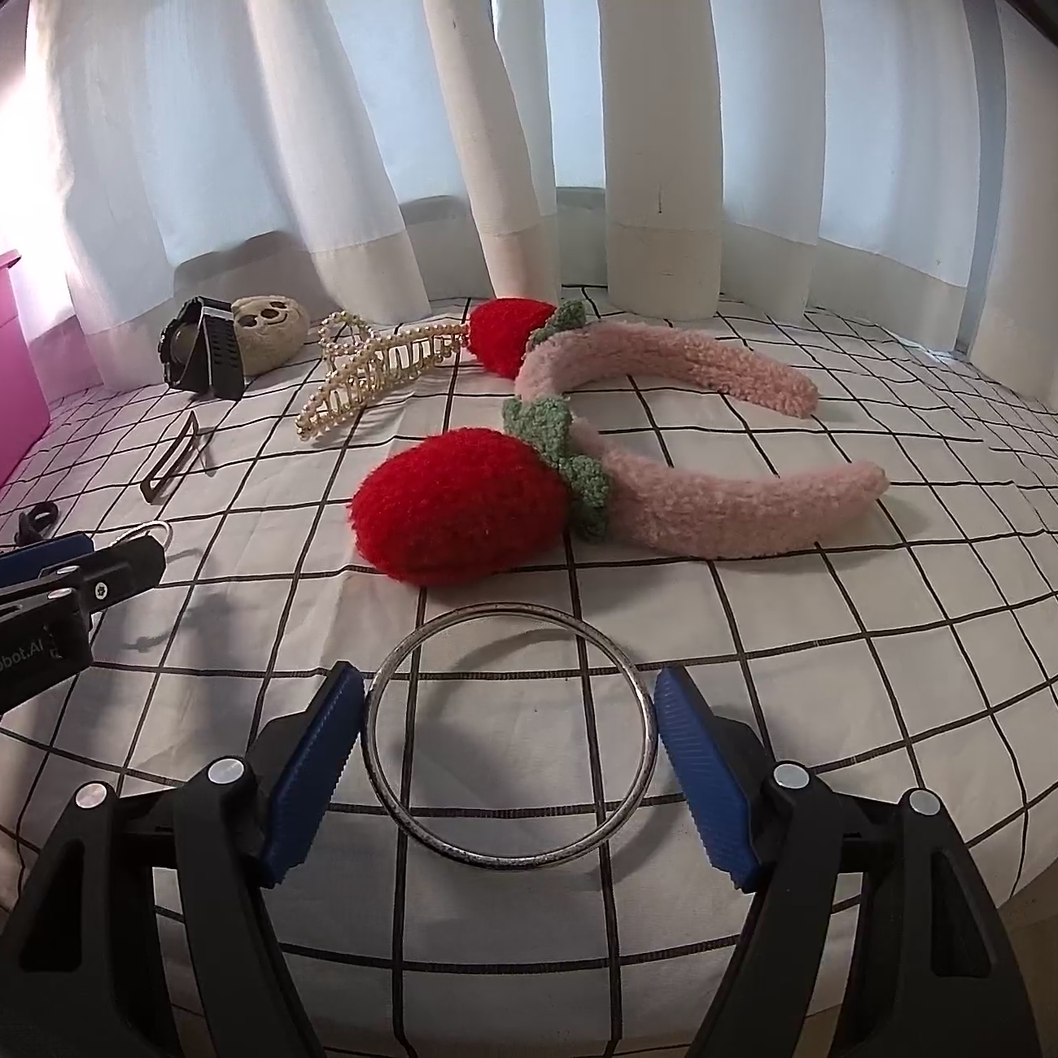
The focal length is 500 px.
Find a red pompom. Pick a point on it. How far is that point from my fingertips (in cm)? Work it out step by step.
Where the fingertips would meet: pixel (512, 695), depth ≈ 12.9 cm
Red pompom: pixel (457, 509), depth ≈ 13.9 cm
Forward = object depth − fingertip depth = 13.9 − 12.9 = 1.0 cm
Right of the fingertips ≈ -1.5 cm
Down from the fingertips ≈ -5.0 cm
Straight-line distance = √(forward² + right² + down²) = √(1.0² + (-1.5)² + (-5.0)²) = 5.3 cm
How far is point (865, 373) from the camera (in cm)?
26.3
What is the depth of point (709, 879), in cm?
9.2
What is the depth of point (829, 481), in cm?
15.0
